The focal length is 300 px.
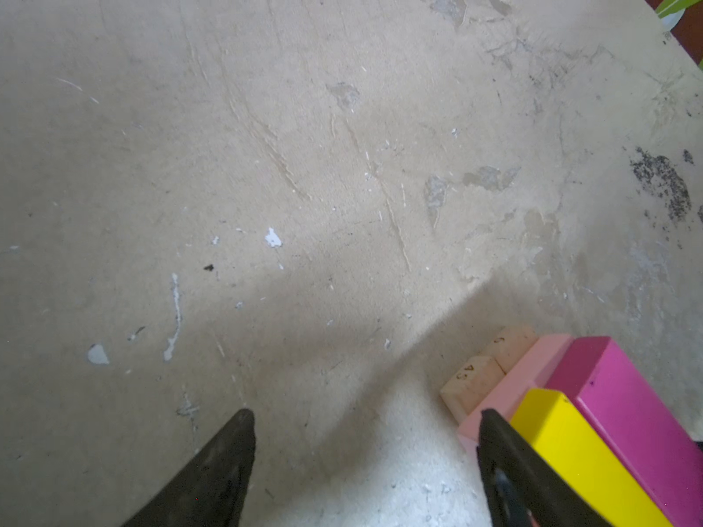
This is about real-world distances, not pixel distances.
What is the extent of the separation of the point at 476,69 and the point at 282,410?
21.6 centimetres

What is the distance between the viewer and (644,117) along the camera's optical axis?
21.8 centimetres

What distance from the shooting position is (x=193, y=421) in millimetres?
110

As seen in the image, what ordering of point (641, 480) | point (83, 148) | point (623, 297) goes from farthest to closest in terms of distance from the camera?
point (623, 297) > point (83, 148) > point (641, 480)

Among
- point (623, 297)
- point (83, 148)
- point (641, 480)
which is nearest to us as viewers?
point (641, 480)

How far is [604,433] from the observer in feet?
0.310

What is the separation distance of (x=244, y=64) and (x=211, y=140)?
4.5 centimetres

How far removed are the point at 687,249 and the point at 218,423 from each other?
299 mm

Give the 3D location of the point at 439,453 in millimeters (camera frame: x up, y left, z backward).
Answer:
(-75, -38, -125)

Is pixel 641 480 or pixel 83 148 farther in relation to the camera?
pixel 83 148

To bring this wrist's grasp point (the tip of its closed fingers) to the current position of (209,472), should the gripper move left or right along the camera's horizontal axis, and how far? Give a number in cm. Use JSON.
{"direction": "left", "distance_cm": 3.7}

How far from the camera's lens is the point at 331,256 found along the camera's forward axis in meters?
0.136

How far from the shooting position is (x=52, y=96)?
12.8 centimetres

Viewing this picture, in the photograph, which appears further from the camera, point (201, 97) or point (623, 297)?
point (623, 297)

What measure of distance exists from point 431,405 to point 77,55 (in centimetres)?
21.1

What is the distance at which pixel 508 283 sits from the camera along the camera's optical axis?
0.153m

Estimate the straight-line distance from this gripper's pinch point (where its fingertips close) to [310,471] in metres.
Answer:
0.036

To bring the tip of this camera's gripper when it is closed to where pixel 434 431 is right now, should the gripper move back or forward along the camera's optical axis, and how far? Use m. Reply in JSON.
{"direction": "forward", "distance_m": 0.032}

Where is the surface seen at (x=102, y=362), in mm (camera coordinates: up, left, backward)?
(-32, 87, -109)

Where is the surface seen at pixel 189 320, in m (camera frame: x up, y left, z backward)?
(-0.020, 0.062, -0.118)

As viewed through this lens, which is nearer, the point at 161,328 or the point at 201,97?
the point at 161,328

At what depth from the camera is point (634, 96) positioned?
22.1cm

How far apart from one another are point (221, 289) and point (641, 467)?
0.161m

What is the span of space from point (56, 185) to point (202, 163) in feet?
0.169

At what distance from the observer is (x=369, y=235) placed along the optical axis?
0.143 meters

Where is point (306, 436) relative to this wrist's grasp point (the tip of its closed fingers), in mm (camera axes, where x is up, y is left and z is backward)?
(-13, 22, -22)

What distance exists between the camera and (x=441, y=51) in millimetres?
185
